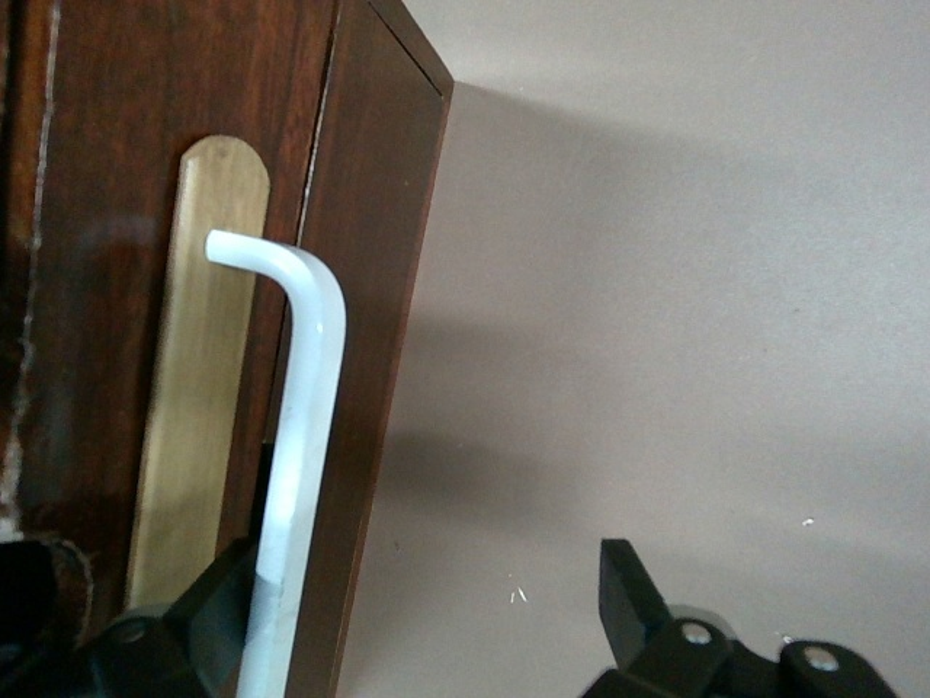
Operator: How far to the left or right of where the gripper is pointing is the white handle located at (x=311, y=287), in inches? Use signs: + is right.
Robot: -1.0
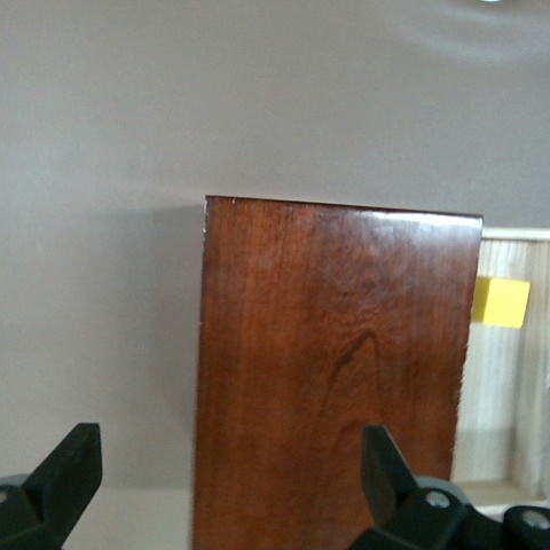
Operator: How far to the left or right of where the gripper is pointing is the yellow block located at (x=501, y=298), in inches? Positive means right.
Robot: +10.4
